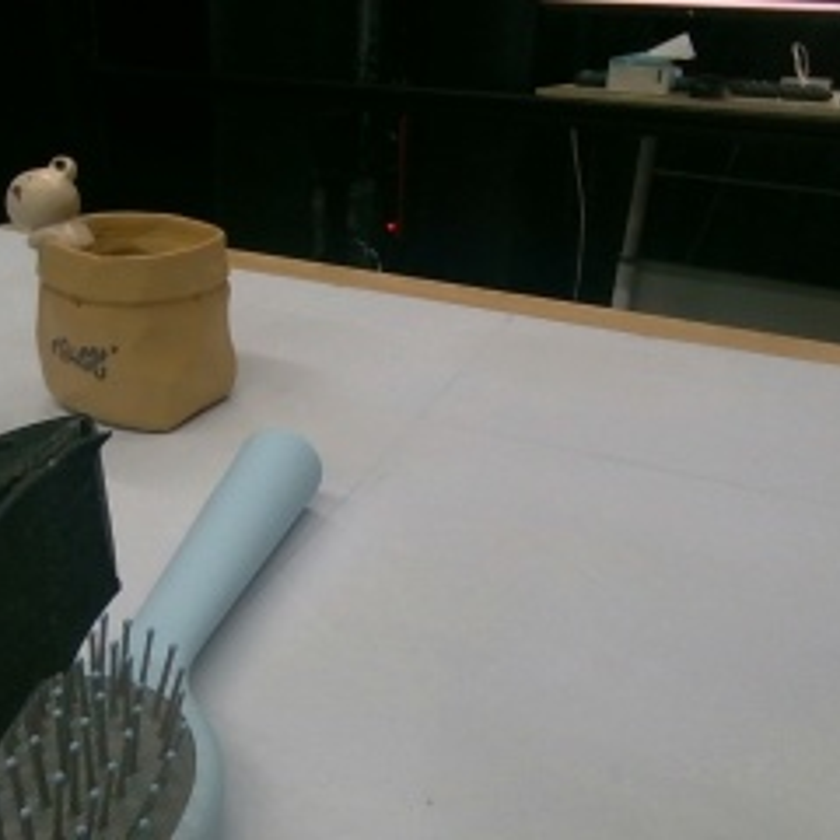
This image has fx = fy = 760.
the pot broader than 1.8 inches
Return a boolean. True
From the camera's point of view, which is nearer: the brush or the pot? The brush.
